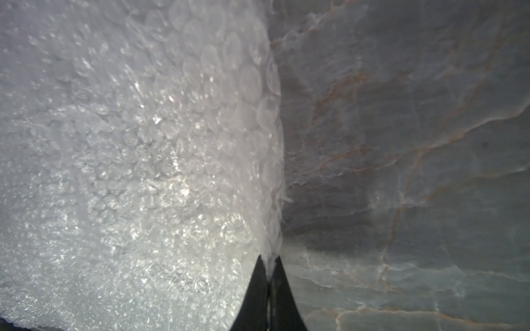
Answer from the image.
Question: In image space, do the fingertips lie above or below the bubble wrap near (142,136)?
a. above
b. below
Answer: b

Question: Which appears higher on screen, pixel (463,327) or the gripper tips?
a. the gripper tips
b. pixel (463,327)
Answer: a

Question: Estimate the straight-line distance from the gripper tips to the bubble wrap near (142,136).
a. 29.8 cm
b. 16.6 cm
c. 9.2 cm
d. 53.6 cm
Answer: c

